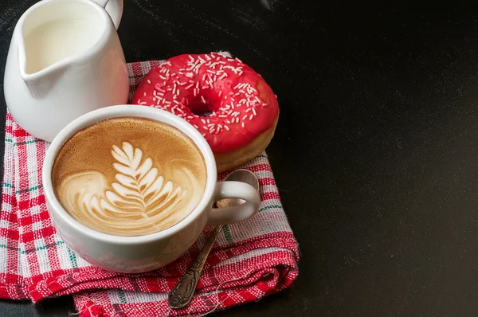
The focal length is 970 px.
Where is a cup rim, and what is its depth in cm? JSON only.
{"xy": [140, 114], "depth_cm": 56.5}
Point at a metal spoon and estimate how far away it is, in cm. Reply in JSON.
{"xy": [197, 265], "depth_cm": 57.5}
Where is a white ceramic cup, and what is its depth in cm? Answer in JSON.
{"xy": [158, 240], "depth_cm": 52.2}
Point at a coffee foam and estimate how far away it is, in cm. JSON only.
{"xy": [130, 176], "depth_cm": 55.2}
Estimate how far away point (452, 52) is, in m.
0.77
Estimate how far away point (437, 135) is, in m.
0.69
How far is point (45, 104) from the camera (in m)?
0.59
